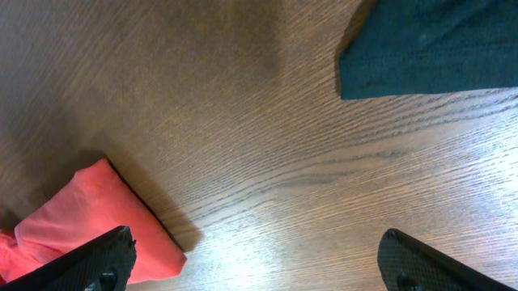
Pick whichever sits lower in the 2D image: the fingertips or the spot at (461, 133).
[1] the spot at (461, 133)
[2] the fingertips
[2]
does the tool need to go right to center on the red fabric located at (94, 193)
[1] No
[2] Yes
[1]
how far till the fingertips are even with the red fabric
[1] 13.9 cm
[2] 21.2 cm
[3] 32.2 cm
[1]
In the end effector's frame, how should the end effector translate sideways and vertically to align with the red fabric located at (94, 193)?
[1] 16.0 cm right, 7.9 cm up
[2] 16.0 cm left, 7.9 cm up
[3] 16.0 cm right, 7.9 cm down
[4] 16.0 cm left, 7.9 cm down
[4]
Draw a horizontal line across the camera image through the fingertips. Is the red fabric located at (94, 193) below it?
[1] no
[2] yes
[1]
